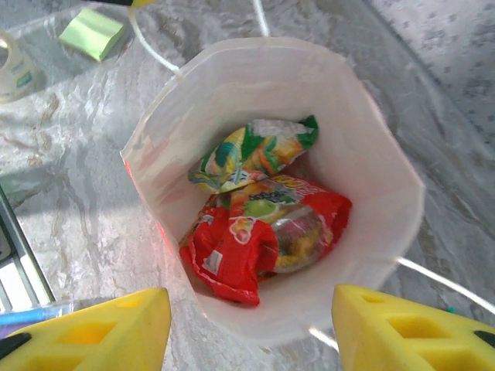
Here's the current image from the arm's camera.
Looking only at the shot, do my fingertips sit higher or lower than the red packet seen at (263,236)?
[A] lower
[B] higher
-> A
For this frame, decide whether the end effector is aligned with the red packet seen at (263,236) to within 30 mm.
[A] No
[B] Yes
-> A
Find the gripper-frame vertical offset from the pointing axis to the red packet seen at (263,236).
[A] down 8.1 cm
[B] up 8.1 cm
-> A
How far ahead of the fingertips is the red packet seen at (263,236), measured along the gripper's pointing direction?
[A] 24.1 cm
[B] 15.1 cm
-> B
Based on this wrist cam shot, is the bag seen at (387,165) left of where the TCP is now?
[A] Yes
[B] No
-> B
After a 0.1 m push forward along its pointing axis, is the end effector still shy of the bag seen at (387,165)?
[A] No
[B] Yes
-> B
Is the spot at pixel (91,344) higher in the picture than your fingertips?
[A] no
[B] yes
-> A
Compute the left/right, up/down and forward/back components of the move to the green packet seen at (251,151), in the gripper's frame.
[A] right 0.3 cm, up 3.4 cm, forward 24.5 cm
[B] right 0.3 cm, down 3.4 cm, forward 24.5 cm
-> B
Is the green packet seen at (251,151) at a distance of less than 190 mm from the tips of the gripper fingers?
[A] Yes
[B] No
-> B
